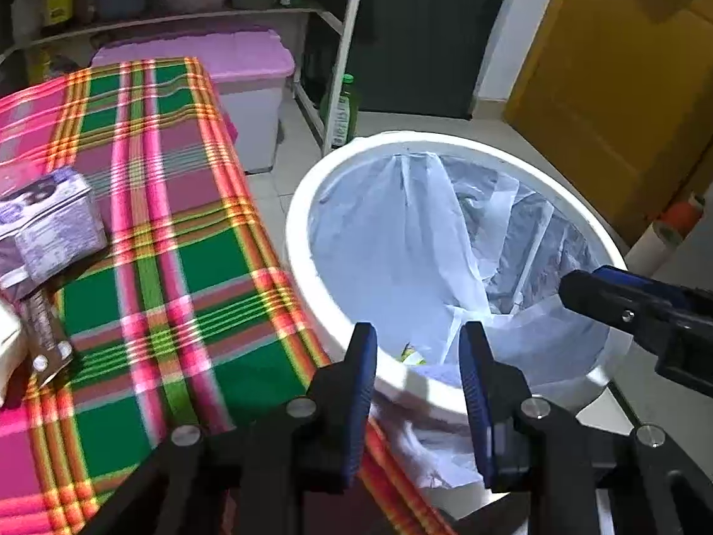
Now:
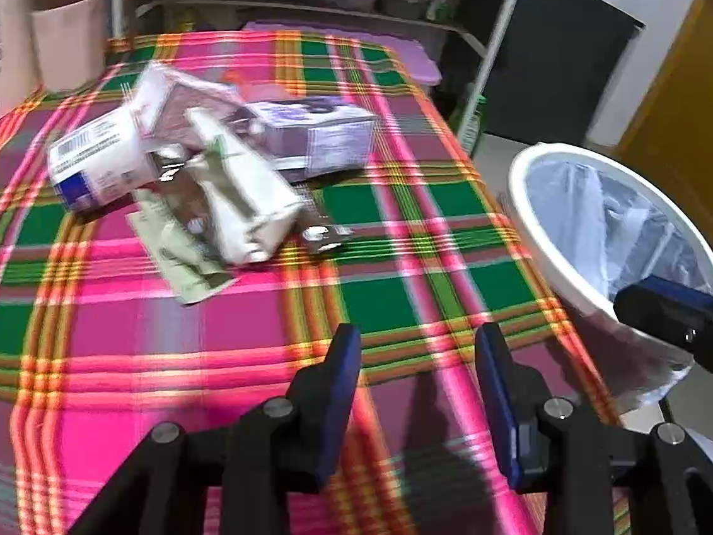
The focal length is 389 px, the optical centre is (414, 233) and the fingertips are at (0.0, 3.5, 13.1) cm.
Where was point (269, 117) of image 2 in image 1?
out of view
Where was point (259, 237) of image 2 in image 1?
out of view
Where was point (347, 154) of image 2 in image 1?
[65, 247]
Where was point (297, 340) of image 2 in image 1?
[49, 487]
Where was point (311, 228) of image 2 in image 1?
[36, 356]
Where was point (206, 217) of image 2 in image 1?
out of view
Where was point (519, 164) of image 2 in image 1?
[313, 179]
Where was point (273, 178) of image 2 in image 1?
out of view
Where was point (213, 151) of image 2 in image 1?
out of view
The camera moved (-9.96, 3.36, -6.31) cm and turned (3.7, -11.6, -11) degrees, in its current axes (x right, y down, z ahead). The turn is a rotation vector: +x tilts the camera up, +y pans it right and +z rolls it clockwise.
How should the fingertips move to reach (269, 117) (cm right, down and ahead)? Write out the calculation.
Match in image 1: out of view, so can't triangulate
Depth by eye ≈ 20.7 cm
Right of the camera ≈ -8.4 cm
Down from the camera ≈ -6.7 cm
From the fingertips = (right, down, depth) − fingertips = (-8.4, -6.7, 20.7) − (0.0, 3.5, 13.1) = (-8.4, -10.2, 7.6) cm
Would closing now pinch that exact spot? no
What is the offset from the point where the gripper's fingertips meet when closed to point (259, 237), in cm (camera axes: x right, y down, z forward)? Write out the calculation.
Match in image 1: out of view, so can't triangulate
Depth by eye ≈ 16.8 cm
Right of the camera ≈ -7.1 cm
Down from the camera ≈ 0.2 cm
From the fingertips = (right, down, depth) − fingertips = (-7.1, 0.2, 16.8) − (0.0, 3.5, 13.1) = (-7.1, -3.3, 3.7) cm
Would closing now pinch that exact spot? no
